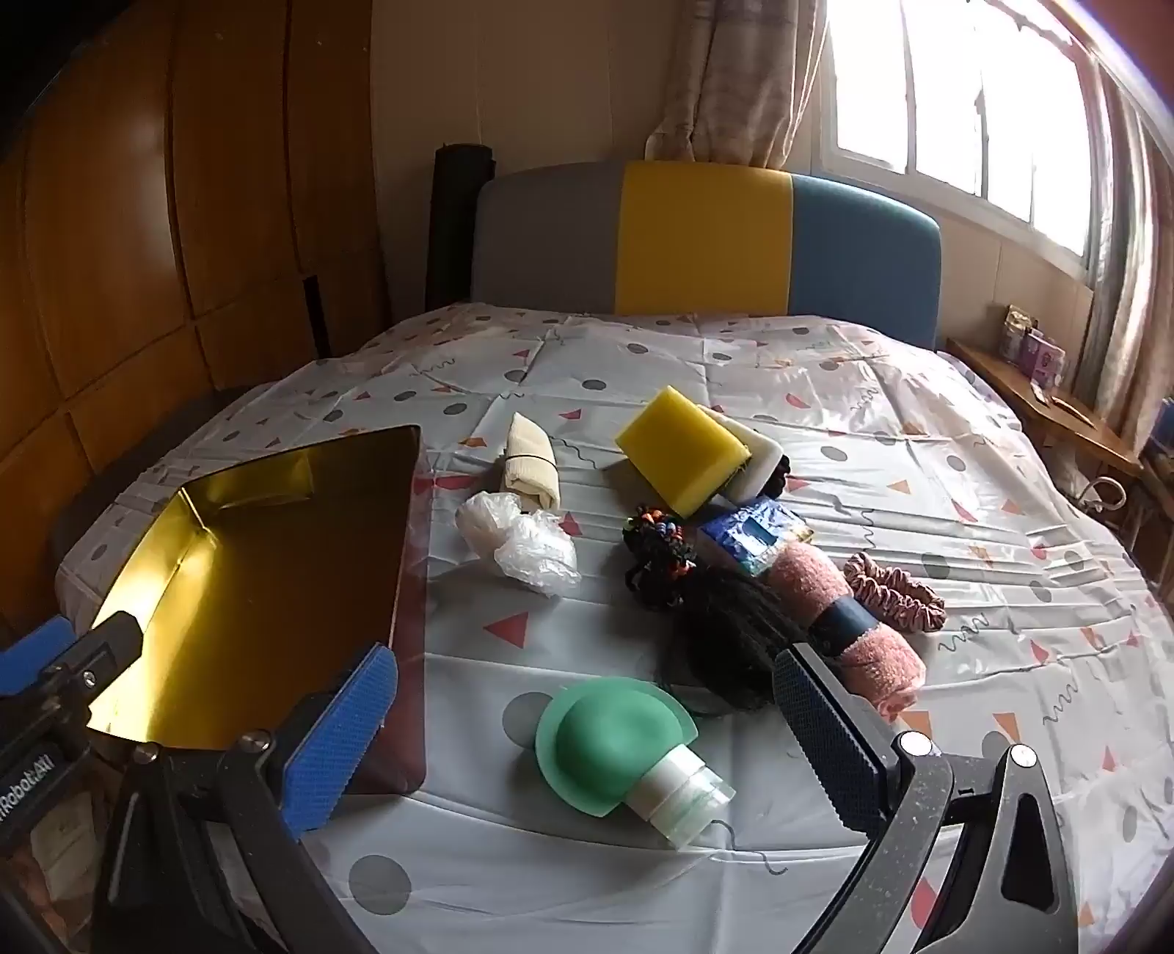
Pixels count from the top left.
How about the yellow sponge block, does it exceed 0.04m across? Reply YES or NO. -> YES.
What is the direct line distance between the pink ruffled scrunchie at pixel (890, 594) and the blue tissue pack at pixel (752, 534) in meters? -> 0.109
